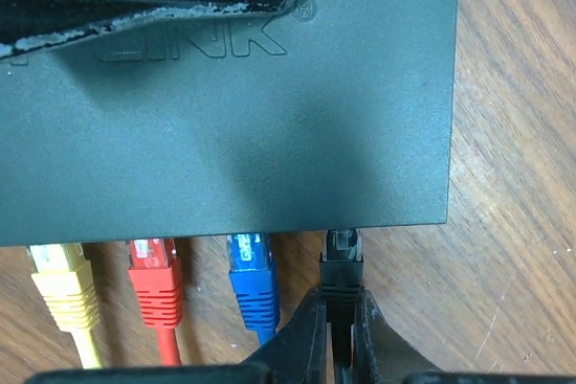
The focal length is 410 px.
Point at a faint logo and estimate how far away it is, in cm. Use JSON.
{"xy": [306, 5], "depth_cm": 9.3}
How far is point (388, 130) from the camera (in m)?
0.103
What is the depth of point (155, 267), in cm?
12.5
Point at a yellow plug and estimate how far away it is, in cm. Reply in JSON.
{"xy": [64, 275], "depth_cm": 12.3}
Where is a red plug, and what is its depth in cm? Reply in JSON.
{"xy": [154, 272], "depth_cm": 12.6}
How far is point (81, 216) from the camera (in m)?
0.106
